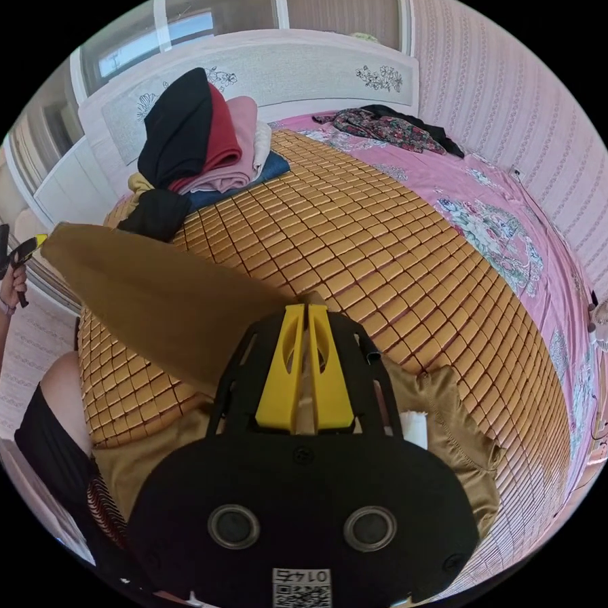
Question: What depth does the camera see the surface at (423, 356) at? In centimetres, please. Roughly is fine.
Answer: 22 cm

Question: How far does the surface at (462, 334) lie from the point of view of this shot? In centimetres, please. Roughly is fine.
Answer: 22 cm

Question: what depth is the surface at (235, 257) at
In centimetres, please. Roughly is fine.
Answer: 30 cm

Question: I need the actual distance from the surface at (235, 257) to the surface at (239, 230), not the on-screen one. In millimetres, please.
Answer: 67 mm

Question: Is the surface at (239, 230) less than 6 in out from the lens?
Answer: no

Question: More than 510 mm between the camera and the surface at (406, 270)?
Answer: no

